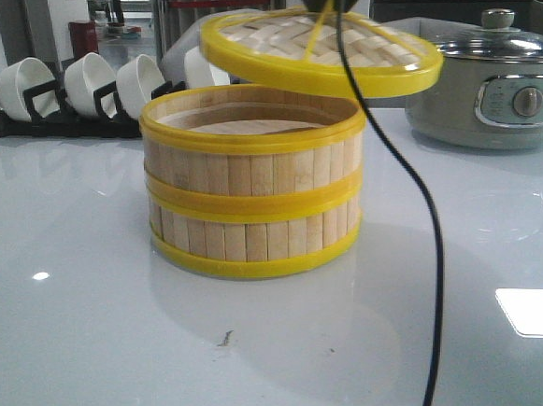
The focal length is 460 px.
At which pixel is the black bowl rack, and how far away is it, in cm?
(50, 117), 84.1 cm
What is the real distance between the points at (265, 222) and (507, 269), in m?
0.225
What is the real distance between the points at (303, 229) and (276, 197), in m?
0.040
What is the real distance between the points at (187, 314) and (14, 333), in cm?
12.7
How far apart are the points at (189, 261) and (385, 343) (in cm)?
18.1
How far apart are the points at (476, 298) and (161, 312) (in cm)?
25.7
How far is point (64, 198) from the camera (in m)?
0.566
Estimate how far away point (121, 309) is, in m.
0.369
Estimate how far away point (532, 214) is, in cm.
51.3
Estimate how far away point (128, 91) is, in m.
0.735
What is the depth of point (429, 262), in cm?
42.9
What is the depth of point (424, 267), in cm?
42.3
